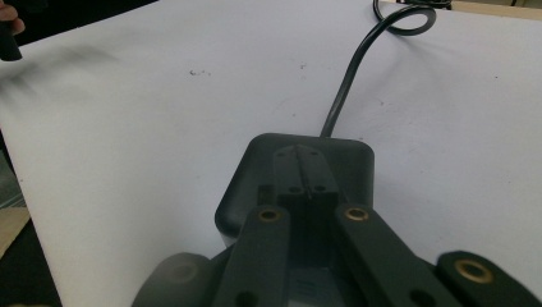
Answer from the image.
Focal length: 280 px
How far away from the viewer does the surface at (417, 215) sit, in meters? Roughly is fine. 0.16
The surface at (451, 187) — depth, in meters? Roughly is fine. 0.17
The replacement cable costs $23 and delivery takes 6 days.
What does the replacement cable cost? The replacement cable costs $23.
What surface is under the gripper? It is a flat white surface with a few small dark marks.
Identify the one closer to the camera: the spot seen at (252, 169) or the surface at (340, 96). spot seen at (252, 169)
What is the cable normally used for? It is normally used to carry electrical power or signals.
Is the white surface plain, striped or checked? Plain
